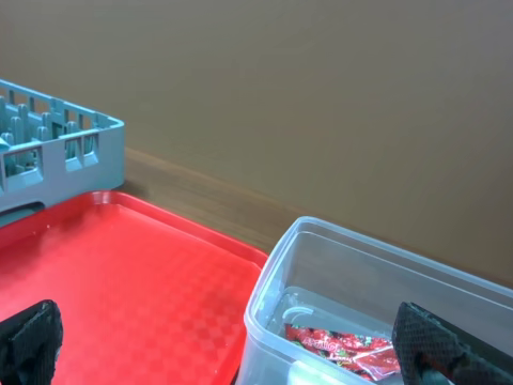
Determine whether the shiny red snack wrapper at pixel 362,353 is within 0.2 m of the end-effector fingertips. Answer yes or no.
no
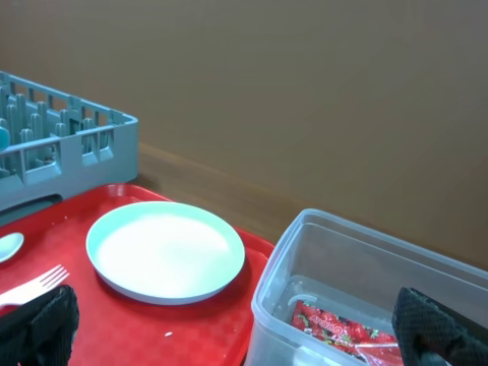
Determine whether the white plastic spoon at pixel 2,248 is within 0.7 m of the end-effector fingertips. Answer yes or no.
yes
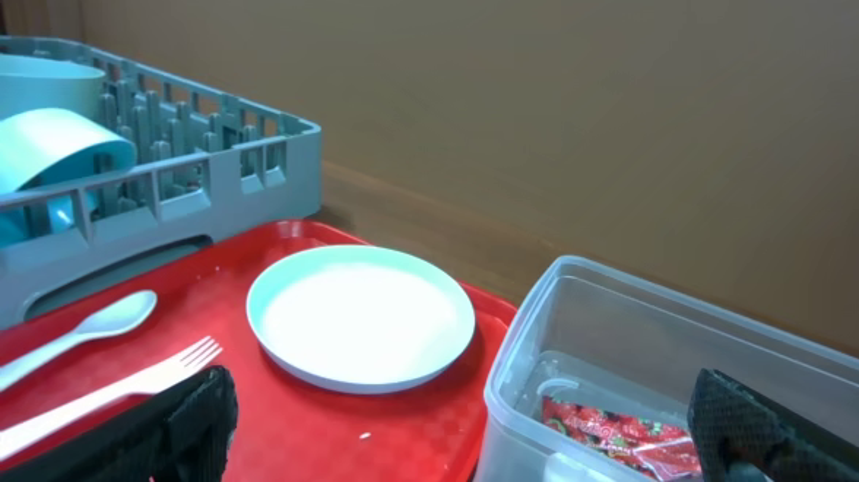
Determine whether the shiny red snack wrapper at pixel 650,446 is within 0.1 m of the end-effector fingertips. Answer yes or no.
no
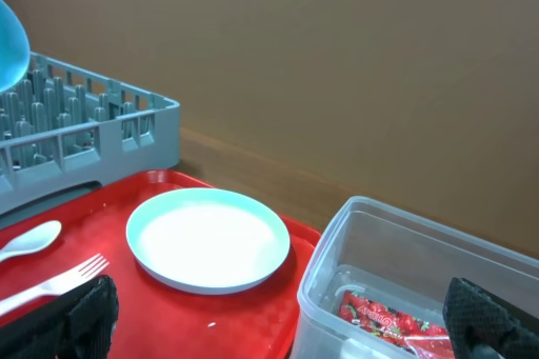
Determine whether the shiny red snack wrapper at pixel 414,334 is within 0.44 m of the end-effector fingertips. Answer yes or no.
yes
